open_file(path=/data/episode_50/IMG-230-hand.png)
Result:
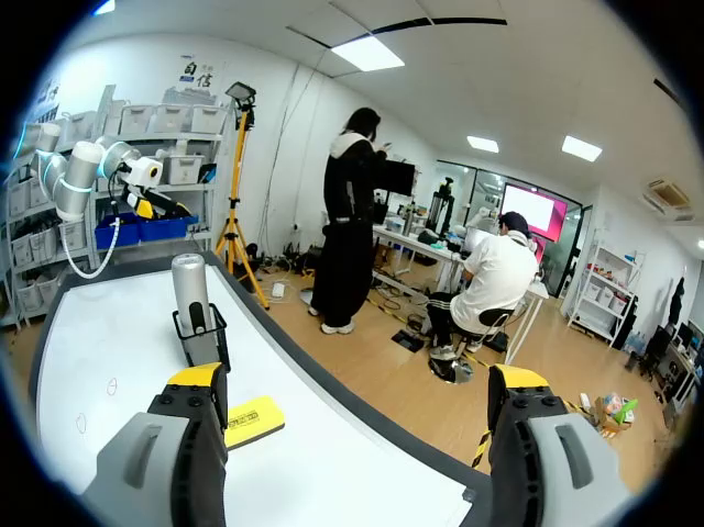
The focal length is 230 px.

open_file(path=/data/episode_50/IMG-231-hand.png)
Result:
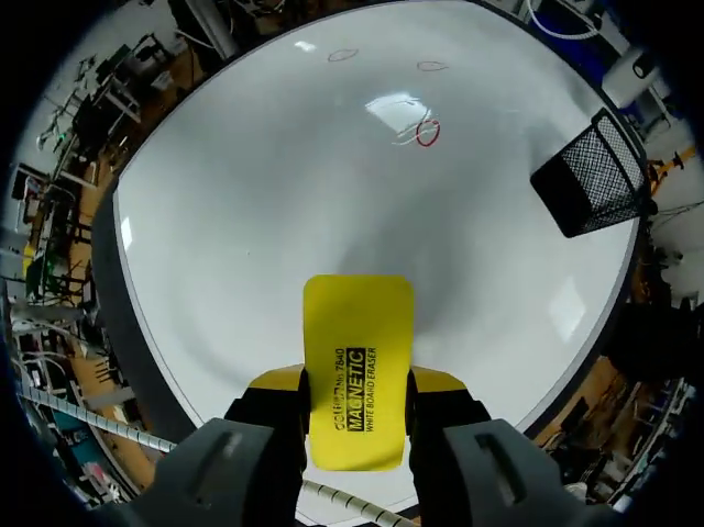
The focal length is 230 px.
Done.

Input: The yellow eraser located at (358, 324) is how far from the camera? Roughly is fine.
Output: around 0.1m
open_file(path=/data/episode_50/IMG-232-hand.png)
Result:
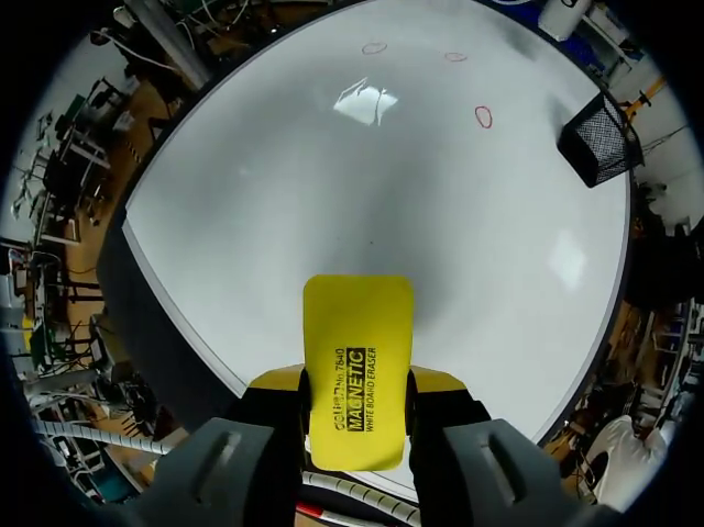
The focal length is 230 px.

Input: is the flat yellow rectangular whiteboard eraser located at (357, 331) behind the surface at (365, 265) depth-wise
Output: nope
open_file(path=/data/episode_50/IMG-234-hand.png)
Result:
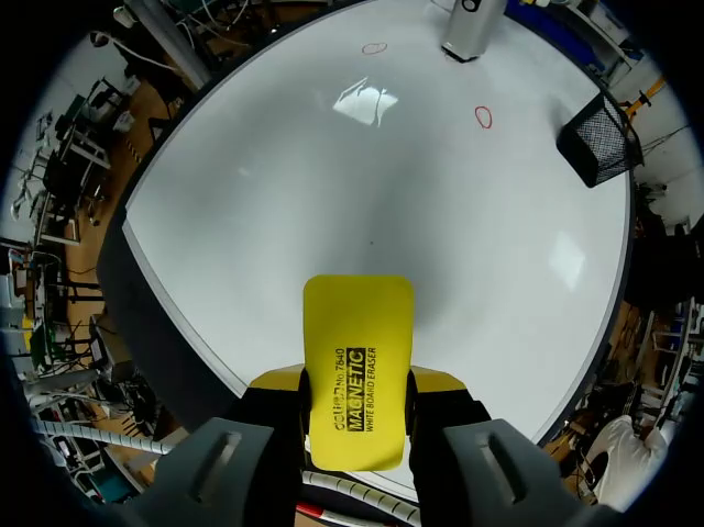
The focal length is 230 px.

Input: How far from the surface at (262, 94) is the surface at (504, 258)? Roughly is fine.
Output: around 0.3m
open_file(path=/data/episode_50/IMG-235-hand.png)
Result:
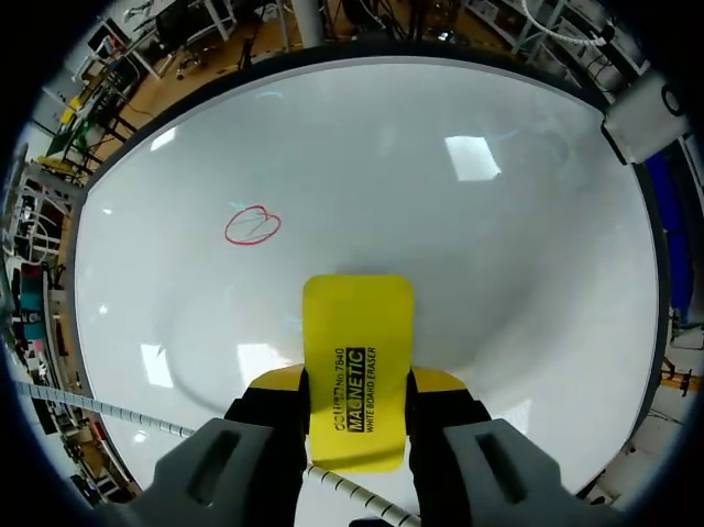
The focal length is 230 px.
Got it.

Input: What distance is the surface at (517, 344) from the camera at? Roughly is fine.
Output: around 0.1m
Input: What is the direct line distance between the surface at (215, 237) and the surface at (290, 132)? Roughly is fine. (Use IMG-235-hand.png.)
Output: around 0.1m
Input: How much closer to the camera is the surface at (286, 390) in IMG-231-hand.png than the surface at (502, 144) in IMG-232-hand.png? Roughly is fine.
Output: 0.1m
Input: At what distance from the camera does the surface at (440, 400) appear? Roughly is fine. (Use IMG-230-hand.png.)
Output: around 1.2m
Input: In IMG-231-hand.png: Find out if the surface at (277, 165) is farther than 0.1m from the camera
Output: yep
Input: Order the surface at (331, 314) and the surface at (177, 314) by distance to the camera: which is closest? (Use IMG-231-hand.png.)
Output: the surface at (331, 314)
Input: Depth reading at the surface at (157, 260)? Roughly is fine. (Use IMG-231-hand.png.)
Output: around 0.2m
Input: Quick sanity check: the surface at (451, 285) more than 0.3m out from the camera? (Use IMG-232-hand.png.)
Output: nope
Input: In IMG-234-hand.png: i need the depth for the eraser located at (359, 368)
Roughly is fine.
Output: around 0.1m
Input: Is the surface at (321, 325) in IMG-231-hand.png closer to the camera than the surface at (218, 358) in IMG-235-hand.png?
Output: yep
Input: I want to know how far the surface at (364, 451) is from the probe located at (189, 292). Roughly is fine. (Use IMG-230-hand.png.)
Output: around 0.3m
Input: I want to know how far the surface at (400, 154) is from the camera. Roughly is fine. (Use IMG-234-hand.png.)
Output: around 0.2m
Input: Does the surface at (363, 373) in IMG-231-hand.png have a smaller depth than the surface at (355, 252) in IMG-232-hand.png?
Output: yep
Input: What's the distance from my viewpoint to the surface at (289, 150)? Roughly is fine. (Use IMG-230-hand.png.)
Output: around 2.5m
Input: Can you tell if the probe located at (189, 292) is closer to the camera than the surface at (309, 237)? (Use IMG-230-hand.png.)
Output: yep
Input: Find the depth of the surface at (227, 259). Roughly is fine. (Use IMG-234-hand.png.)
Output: around 0.2m
